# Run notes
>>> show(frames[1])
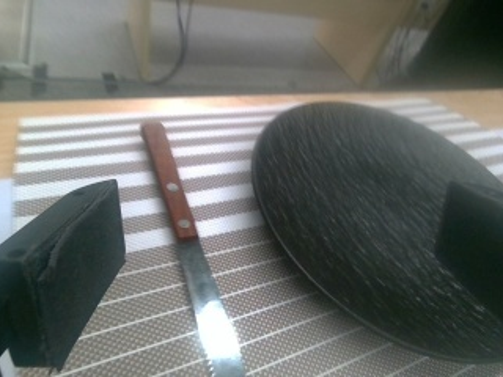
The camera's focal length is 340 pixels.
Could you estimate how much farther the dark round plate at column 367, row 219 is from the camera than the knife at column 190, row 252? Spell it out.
five centimetres
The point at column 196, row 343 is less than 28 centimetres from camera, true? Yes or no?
yes
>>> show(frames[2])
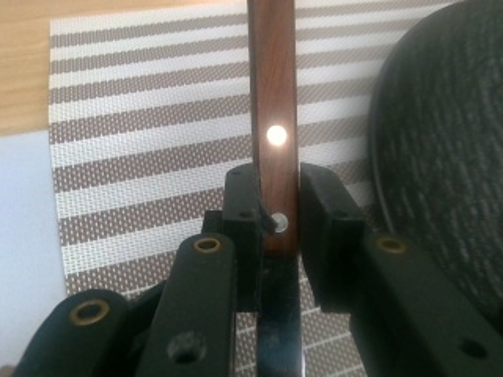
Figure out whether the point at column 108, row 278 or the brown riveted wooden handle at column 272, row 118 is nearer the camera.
the brown riveted wooden handle at column 272, row 118
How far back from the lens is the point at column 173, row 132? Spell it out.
sixteen centimetres
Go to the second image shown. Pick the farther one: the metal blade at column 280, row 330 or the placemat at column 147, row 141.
the placemat
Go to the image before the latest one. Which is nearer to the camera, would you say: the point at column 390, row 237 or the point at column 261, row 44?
the point at column 390, row 237
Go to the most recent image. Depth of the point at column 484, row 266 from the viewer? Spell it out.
fifteen centimetres
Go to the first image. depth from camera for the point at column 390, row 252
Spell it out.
twenty-two centimetres
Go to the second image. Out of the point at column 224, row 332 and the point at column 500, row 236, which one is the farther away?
the point at column 500, row 236
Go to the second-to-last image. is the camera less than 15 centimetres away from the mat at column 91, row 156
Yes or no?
no
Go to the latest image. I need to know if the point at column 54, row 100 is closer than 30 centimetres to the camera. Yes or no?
yes
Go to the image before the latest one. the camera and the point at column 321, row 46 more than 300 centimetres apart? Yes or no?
no
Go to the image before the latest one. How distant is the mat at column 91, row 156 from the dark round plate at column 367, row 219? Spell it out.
nineteen centimetres
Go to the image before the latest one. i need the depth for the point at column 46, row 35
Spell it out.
one hundred forty-one centimetres
